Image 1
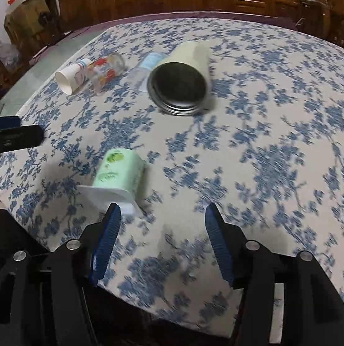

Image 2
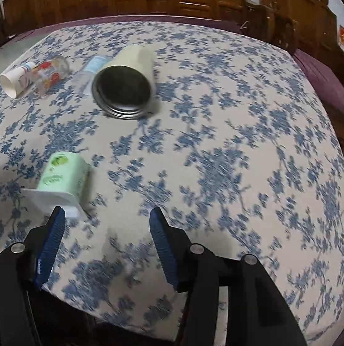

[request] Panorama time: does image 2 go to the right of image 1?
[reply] yes
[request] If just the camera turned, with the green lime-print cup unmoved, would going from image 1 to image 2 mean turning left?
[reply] no
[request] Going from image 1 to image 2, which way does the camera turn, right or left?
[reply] right
